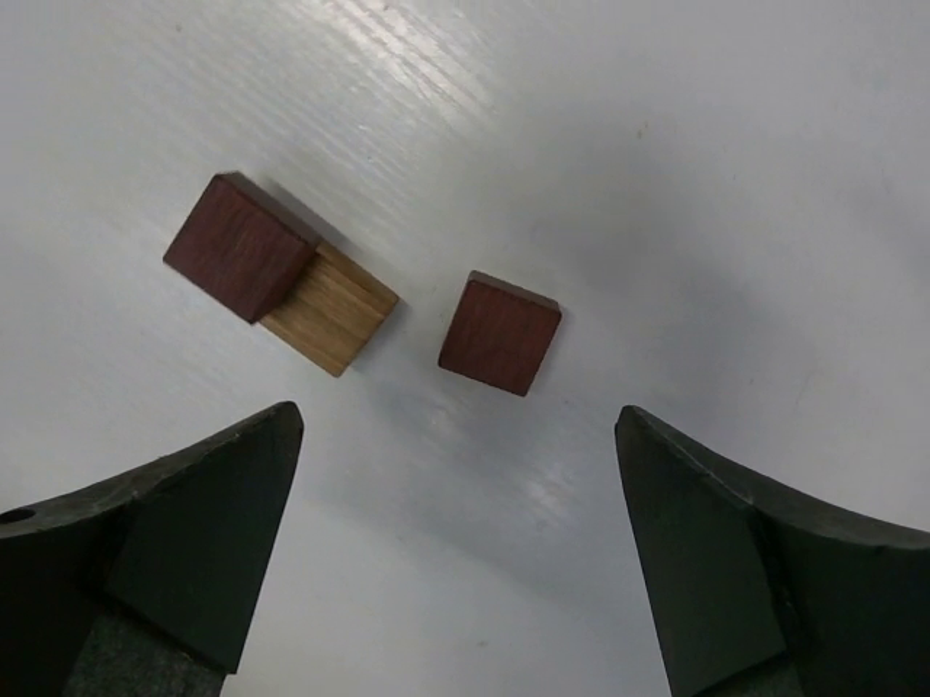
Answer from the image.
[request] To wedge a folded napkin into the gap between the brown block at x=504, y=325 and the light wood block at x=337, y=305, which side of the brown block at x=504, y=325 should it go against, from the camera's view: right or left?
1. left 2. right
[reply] 1
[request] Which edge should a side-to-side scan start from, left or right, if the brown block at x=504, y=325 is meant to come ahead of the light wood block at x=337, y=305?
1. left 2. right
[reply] 2
